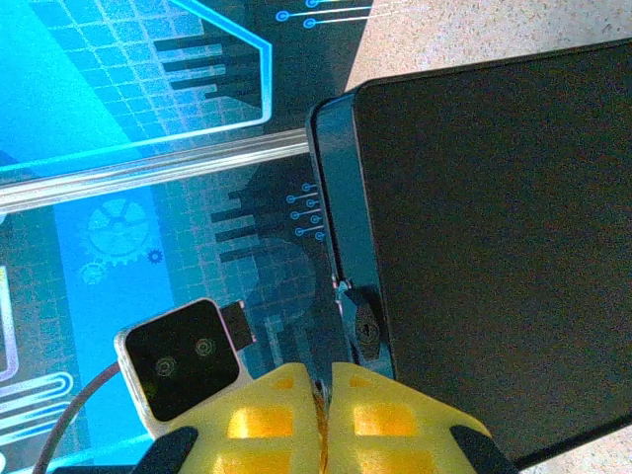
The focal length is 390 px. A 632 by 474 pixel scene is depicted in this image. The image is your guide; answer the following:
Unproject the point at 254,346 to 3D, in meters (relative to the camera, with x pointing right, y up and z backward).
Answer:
(-0.125, -0.207, -0.762)

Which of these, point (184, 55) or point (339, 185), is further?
point (184, 55)

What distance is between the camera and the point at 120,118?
2.083ft

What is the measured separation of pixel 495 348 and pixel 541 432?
7.2cm

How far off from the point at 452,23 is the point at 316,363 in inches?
24.41

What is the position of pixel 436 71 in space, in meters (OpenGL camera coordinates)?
(0.054, 0.076, -0.173)

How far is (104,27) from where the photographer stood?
1.502ft

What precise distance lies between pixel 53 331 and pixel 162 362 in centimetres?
71.8

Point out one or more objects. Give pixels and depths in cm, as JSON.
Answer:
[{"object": "small dark fitting", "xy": [366, 331], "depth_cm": 20.0}]

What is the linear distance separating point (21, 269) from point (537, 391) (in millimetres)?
865

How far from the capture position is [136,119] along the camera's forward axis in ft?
2.141

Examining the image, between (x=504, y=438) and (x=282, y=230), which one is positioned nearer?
(x=504, y=438)

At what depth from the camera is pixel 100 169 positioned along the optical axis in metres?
0.766

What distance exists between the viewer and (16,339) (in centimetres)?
70.9

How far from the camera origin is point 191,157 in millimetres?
796

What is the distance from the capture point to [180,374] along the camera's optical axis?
0.162 meters

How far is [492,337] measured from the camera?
210 millimetres

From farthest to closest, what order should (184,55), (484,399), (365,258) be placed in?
(184,55) → (484,399) → (365,258)
